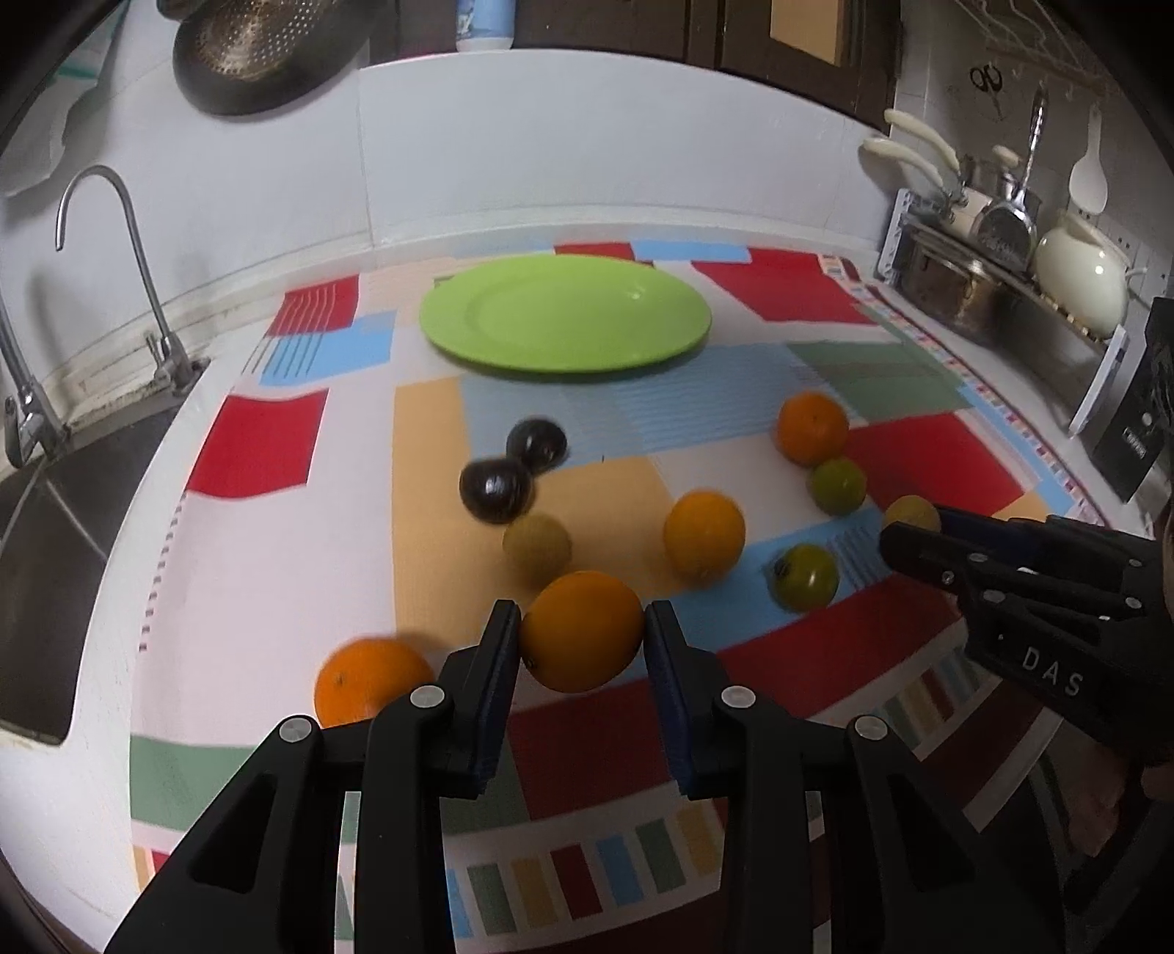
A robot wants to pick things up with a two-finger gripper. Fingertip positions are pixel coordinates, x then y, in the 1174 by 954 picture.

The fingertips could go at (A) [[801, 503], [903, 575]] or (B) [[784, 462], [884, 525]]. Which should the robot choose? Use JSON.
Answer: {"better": "B", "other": "slips"}

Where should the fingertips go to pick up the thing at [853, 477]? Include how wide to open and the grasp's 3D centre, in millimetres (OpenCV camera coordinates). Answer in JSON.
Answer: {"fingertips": [[792, 470], [873, 524]], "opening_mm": 51, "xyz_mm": [127, 0, 203]}

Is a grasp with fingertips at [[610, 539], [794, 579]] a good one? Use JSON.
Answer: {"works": false, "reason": "blocked"}

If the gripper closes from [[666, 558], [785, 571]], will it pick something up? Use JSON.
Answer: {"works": false, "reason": "blocked"}

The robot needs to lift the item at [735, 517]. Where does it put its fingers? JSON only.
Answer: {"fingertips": [[636, 547], [757, 557]]}

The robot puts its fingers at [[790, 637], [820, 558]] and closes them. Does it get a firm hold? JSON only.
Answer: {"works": true}

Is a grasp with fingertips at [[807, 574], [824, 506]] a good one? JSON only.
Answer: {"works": false, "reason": "finger_hits_object"}

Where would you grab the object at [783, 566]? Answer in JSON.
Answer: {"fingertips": [[758, 543], [845, 631]]}

